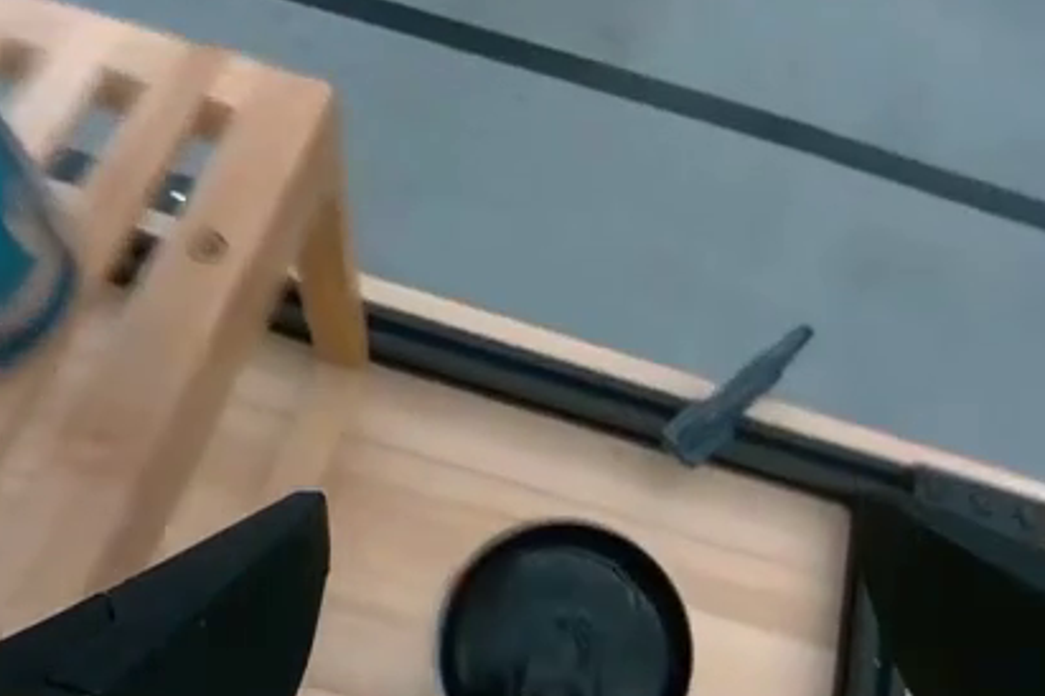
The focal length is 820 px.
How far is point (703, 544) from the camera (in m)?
0.349
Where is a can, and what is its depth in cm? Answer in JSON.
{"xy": [563, 636], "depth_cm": 18.5}
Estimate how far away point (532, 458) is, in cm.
35.6
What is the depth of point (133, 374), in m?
0.179
